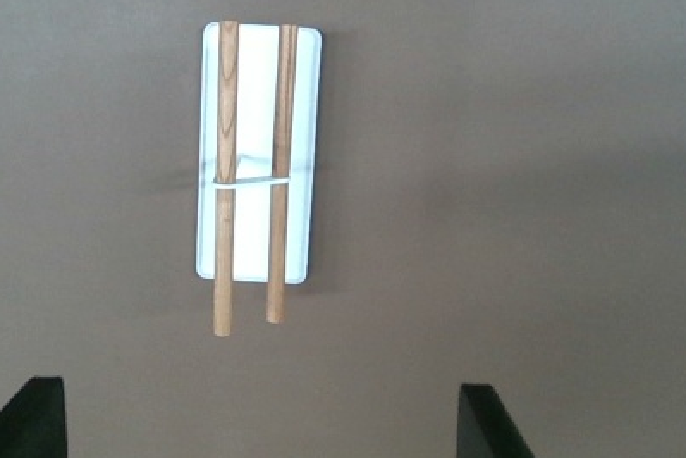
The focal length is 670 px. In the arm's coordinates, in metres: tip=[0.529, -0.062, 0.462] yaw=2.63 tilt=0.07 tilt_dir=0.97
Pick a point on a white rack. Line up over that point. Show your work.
White rack: pixel (258, 152)
Going straight down, the gripper lands at: (296, 162)
Error right in the picture ≈ -0.030 m
Error up in the picture ≈ 0.016 m
Picture right, in the arm's axes = (cos(yaw), sin(yaw)) = (cos(2.63), sin(2.63)) = (-0.872, 0.490)
Picture up, in the arm's axes = (-sin(yaw), cos(yaw)) = (-0.490, -0.872)
Move = error right * picture right + error up * picture up = -0.030 * (-0.872, 0.490) + 0.016 * (-0.490, -0.872) = (0.018, -0.029) m
New position = tip + move = (0.529, -0.062) + (0.018, -0.029) = (0.547, -0.091) m
Length of the move = sqrt(0.018^2 + (-0.029)^2) = 0.034 m
Lined up before the move (within 0.02 m)? 0.034 >= 0.02, so no
